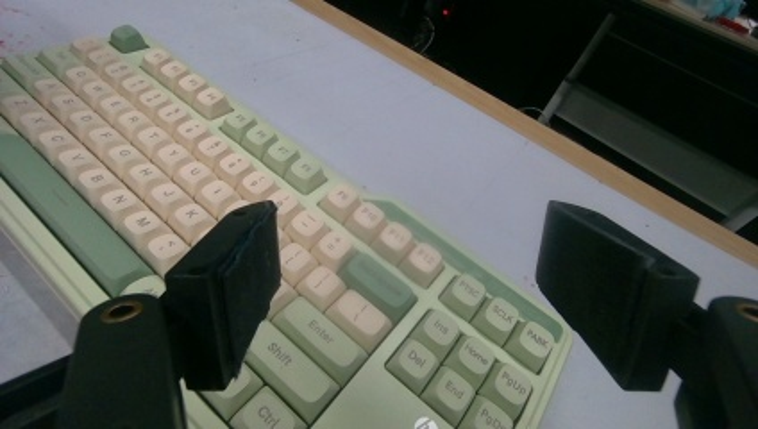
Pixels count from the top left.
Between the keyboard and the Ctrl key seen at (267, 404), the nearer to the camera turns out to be the Ctrl key.
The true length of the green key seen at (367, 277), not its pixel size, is 0.03 m.
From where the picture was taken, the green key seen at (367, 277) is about 0.19 m away.
